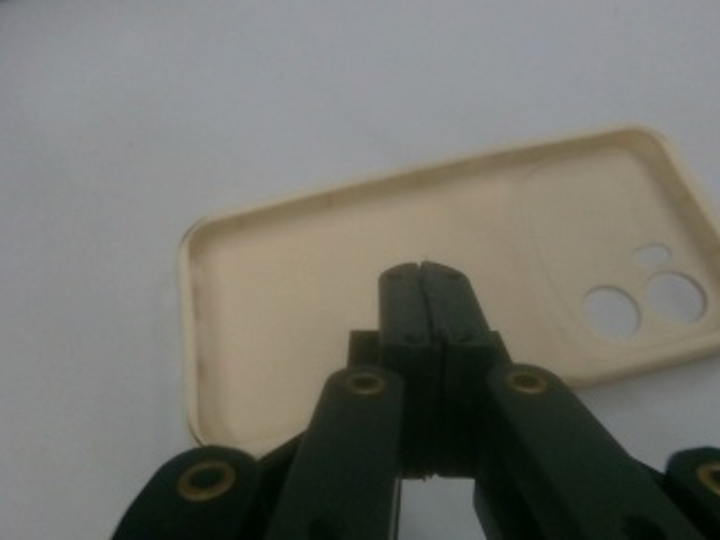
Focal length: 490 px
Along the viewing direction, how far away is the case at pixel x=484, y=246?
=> 163 millimetres
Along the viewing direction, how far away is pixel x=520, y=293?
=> 154 millimetres
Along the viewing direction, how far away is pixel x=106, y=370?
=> 158 millimetres
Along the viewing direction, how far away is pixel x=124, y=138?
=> 202 millimetres
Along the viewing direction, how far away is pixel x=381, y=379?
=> 72 millimetres
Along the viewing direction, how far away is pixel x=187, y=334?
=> 160 millimetres
